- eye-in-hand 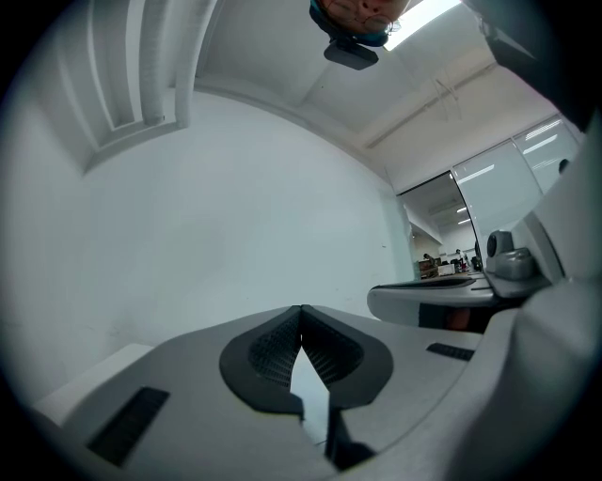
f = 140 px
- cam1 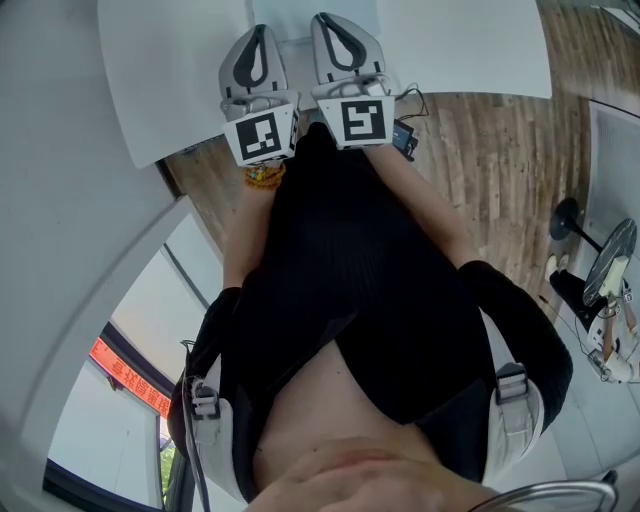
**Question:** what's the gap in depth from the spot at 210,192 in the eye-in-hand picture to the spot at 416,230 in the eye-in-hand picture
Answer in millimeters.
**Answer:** 1453 mm

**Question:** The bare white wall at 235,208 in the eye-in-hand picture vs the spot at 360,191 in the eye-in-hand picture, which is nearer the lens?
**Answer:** The bare white wall at 235,208 in the eye-in-hand picture

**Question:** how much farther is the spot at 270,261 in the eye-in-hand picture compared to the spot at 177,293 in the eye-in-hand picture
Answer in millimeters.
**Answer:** 243 mm

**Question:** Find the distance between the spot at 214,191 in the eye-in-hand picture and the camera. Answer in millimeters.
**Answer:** 586 mm

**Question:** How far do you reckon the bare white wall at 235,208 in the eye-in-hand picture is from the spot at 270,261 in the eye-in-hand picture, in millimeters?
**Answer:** 305 mm

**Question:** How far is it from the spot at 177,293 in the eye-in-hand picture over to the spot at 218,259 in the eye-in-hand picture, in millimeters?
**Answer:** 216 mm

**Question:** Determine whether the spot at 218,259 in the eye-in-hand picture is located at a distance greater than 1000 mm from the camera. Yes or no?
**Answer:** No

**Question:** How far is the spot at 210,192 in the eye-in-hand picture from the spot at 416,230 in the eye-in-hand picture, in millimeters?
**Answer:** 2784 mm

